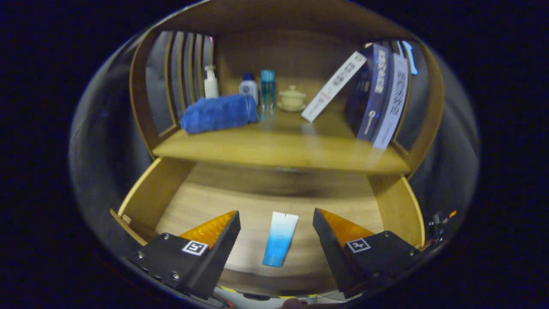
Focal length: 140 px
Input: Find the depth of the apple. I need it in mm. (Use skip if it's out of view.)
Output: skip
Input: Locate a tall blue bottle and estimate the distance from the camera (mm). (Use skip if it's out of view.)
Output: (x=268, y=89), 357 mm
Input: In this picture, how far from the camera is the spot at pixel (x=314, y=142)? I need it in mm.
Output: Approximately 257 mm
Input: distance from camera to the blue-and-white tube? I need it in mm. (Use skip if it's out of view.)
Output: Approximately 188 mm
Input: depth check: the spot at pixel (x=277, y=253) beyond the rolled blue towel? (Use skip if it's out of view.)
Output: No
